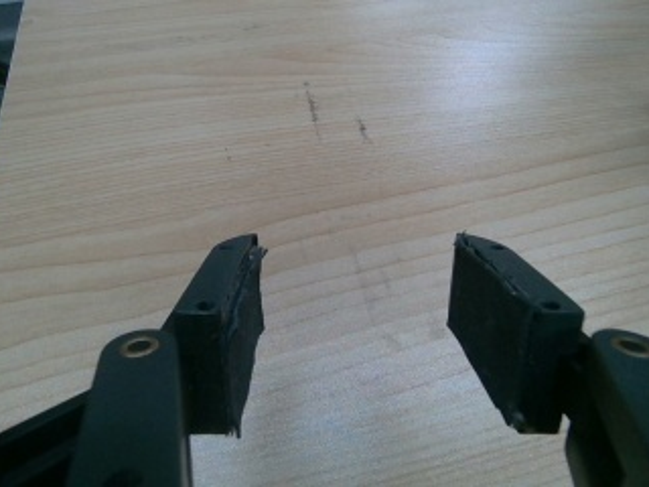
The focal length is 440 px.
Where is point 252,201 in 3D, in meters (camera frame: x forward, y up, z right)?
(0.185, 0.017, -0.030)

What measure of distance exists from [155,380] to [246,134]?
0.161 metres

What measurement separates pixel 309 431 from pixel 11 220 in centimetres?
14.8

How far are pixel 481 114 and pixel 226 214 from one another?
0.132 metres

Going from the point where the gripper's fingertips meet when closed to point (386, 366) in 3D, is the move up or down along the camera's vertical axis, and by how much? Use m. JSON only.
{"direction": "down", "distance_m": 0.034}

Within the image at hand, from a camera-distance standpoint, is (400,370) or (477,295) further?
(400,370)

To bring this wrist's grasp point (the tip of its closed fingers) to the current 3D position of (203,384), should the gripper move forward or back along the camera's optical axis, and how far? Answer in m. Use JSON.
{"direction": "back", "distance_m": 0.040}

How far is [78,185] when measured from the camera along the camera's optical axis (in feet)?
0.613

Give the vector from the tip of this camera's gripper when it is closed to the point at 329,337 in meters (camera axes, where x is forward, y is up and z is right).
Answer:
(0.040, -0.025, -0.004)

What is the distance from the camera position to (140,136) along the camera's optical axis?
20.3 cm

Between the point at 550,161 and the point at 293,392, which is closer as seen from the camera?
the point at 293,392

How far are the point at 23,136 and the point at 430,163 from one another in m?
0.190

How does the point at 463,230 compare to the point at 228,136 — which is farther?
the point at 228,136

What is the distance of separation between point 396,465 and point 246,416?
0.048m

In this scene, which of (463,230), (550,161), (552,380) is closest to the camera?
(552,380)

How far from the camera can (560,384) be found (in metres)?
0.076

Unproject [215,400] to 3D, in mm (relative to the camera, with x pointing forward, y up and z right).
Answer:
(75, -27, -19)

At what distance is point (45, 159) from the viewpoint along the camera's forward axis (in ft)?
0.638

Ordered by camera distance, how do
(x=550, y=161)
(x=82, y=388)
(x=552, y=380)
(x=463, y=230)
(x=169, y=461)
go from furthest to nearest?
1. (x=550, y=161)
2. (x=463, y=230)
3. (x=82, y=388)
4. (x=552, y=380)
5. (x=169, y=461)

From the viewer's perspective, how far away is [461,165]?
198mm

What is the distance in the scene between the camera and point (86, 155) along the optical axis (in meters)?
0.196

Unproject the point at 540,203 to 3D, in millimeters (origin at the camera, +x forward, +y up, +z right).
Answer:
(188, 17, 91)

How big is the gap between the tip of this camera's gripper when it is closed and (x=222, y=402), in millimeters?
49

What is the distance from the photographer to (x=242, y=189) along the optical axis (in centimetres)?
18.8

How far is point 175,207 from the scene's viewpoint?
0.597ft

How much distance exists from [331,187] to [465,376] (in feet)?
0.299

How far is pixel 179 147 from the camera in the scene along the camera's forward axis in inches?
7.87
